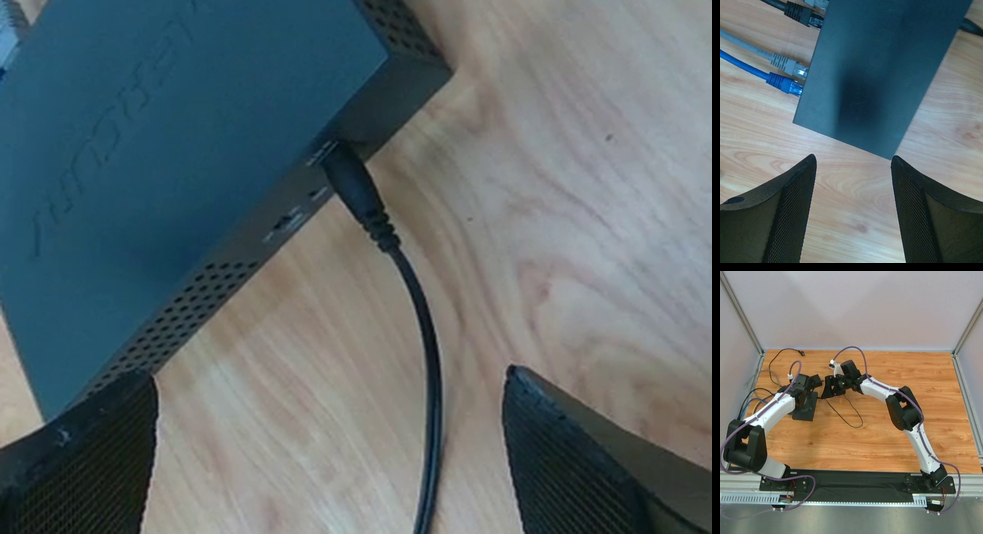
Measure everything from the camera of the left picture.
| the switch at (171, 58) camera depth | 19.6 centimeters |
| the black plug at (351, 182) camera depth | 17.5 centimeters |
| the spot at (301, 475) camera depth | 20.8 centimeters |
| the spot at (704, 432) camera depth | 14.7 centimeters |
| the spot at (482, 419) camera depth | 17.5 centimeters |
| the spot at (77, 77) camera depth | 22.1 centimeters |
